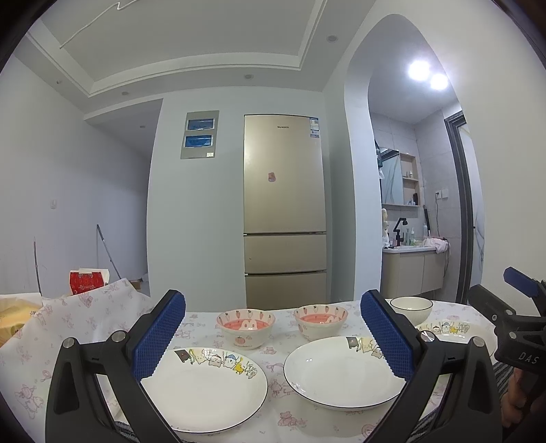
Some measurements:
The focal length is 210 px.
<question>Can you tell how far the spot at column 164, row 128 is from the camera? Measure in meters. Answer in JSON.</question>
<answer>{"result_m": 1.75}</answer>
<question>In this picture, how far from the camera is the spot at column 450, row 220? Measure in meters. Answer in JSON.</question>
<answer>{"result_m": 1.59}</answer>
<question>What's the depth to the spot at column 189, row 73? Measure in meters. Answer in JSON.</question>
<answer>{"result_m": 1.55}</answer>
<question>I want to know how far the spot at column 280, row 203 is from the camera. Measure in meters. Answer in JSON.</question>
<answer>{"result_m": 1.30}</answer>
